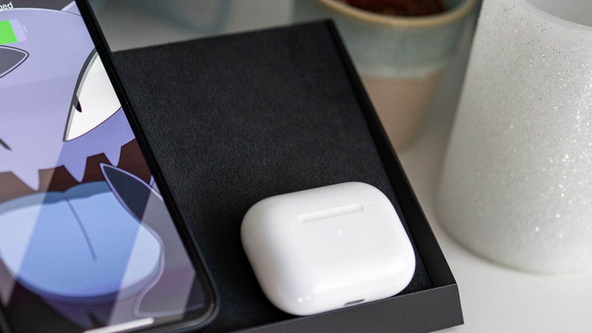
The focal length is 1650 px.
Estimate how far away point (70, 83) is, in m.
0.609
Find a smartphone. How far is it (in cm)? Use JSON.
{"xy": [39, 154], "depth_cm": 59.1}
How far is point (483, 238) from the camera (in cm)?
66.5
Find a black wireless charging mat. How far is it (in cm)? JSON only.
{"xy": [213, 181], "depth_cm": 62.1}
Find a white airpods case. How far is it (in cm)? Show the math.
Pixel: (327, 248)
Endpoints: (244, 246), (412, 248)
Apparent span = √((412 - 244)² + (248 - 246)²) = 168 px
Physical span ≈ 6.0 cm
Depth = focal length · physical span / apparent span = 1650 · 6.0 / 168 = 58.9 cm
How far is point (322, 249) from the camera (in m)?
0.584
